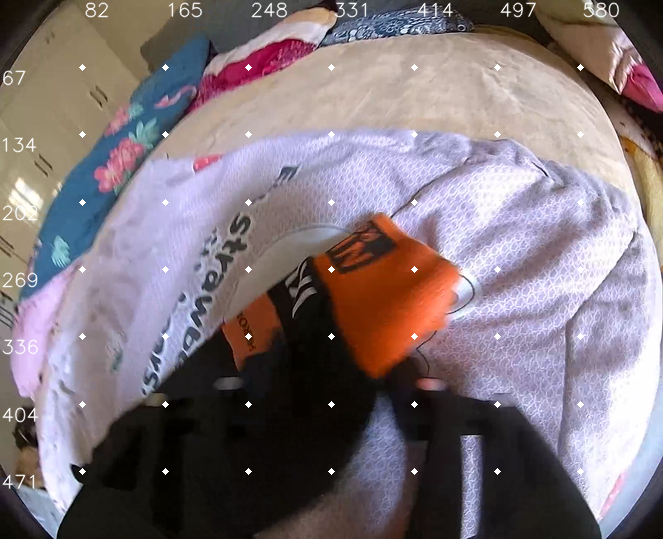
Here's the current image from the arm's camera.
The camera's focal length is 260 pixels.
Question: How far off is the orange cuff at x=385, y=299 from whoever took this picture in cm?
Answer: ~10.2 centimeters

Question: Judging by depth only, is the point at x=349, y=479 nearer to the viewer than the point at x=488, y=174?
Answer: Yes

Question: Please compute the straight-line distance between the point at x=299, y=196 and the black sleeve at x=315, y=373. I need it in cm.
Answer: ~11.5 centimeters

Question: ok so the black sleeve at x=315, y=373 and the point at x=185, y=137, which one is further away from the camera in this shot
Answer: The point at x=185, y=137

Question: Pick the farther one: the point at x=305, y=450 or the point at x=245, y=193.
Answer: The point at x=245, y=193

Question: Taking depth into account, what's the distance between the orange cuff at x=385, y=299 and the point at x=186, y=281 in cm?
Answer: ~16.1 centimeters

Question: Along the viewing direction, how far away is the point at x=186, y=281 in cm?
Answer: ~18.3 centimeters

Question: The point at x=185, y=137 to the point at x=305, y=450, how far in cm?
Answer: ~68.6 centimeters

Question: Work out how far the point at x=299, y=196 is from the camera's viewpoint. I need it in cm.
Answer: ~16.6 centimeters

